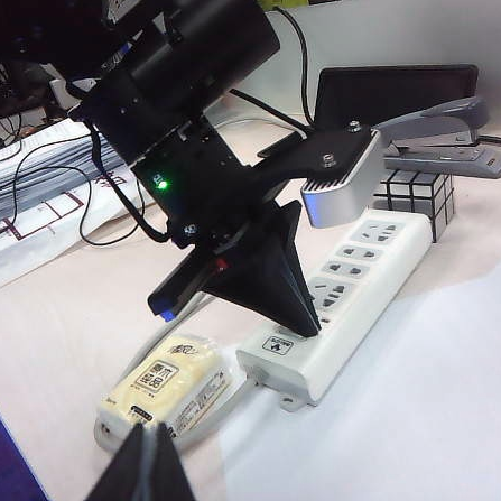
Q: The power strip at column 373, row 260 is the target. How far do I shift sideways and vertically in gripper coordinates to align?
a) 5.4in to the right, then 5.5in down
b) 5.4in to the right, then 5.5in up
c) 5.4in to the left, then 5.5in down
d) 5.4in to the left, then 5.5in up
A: a
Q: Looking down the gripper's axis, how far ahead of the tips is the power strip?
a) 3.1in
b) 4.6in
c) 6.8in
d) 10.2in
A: d
